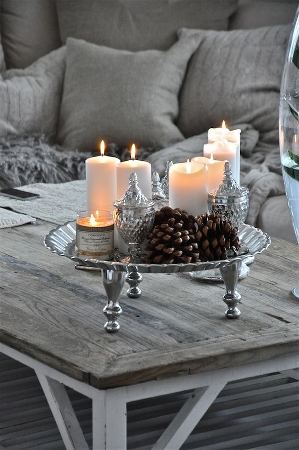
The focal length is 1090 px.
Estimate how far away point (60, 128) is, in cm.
424.2
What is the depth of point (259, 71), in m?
3.903
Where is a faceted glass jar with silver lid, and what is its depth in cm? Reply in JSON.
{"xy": [134, 217], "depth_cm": 209.9}
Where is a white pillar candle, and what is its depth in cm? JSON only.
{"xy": [124, 185], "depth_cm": 221.4}
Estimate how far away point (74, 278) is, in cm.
243.1
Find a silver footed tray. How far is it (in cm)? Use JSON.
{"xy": [136, 268], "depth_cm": 204.0}
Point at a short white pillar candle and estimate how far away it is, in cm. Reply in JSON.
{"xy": [101, 181], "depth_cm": 222.7}
